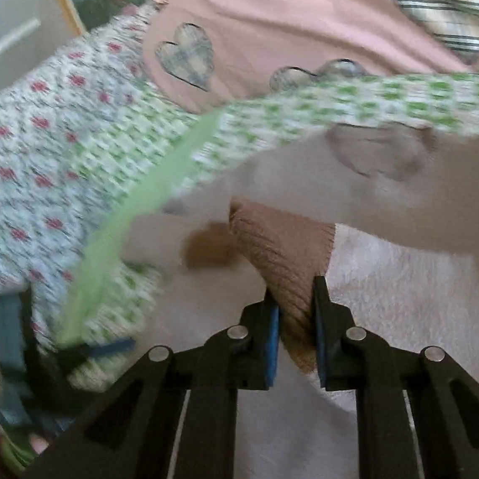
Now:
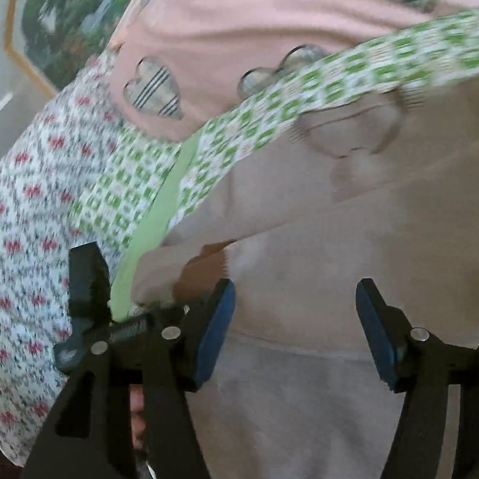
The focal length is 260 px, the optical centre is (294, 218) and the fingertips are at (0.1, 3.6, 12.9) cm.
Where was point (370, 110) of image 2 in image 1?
[398, 140]
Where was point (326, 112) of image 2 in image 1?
[358, 129]
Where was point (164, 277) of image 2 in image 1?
[159, 242]
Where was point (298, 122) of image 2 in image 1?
[331, 131]
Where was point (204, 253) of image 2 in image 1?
[208, 229]
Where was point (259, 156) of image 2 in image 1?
[284, 151]
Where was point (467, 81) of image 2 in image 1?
out of view
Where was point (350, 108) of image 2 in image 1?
[380, 132]
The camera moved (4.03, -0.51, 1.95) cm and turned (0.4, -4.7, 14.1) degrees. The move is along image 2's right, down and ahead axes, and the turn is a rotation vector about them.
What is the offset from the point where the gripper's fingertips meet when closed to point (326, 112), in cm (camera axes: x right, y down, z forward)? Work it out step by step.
Match in image 1: (358, 129)
Lens distortion: small
Without the rotation = (358, 129) rotated by (-0.4, 4.7, -14.1) degrees = (357, 113)
Disparity in x = 357 - 326 = 31 px
Pixels from centre = 357 - 294 = 63 px
Depth = (focal length · move right - pixels from centre · move ahead) / disparity = (260 · 4.03 - 63 · 1.95) / 31 = (1047.8 - 122.85) / 31 = 924.95 / 31 = 29.8 cm
Right of the camera ≈ 3.9 cm
Down from the camera ≈ -13.0 cm
From the fingertips = (right, down, depth) - fingertips = (3.9, -13.0, 29.8) - (0.1, 3.6, 12.9) = (3.8, -16.6, 16.9) cm
Would the fingertips close on that exact spot? no
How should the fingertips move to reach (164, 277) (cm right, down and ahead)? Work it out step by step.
Match in image 1: (159, 242)
Lens distortion: too large to triangulate
Depth by eye ≈ 30.3 cm
Right of the camera ≈ -17.0 cm
Down from the camera ≈ 7.7 cm
From the fingertips = (right, down, depth) - fingertips = (-17.0, 7.7, 30.3) - (0.1, 3.6, 12.9) = (-17.1, 4.1, 17.4) cm
Would the fingertips close on that exact spot? no
